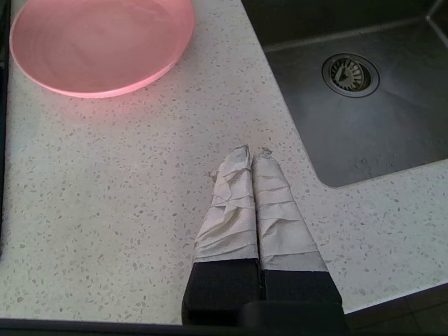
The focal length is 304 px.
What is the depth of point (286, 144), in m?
0.301
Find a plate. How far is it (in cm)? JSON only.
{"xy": [100, 42], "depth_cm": 36.4}
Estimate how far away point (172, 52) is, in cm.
33.6
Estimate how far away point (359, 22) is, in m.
0.664
